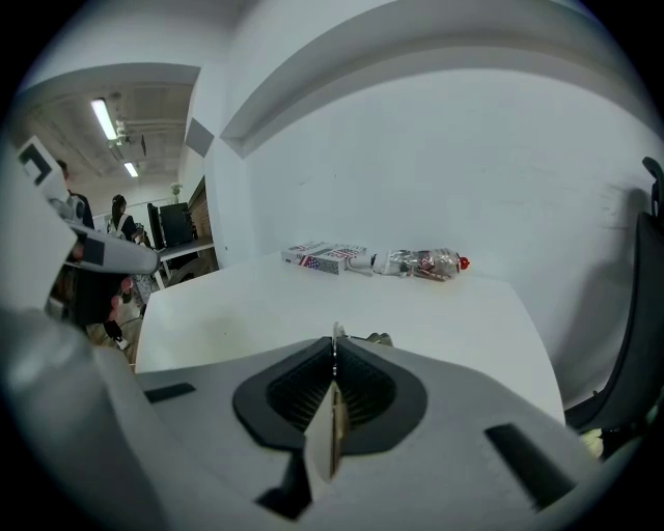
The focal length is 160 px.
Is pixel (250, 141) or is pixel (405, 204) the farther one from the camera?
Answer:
pixel (250, 141)
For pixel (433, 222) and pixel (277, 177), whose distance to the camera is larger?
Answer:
pixel (277, 177)
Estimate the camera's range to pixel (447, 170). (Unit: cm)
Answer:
~30.8 cm
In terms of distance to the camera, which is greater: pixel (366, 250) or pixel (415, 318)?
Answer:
pixel (366, 250)
